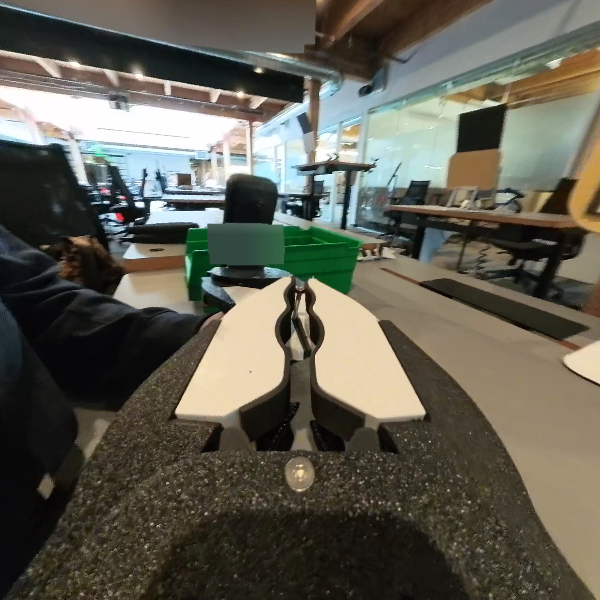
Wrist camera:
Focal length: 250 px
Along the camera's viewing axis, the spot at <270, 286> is 0.12 m out.
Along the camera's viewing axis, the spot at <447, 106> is 3.95 m out.
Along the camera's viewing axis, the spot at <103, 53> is 3.76 m out.
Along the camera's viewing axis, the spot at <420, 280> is 0.59 m out.
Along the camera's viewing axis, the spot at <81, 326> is 0.24 m out.
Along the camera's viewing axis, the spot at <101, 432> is 0.20 m out.
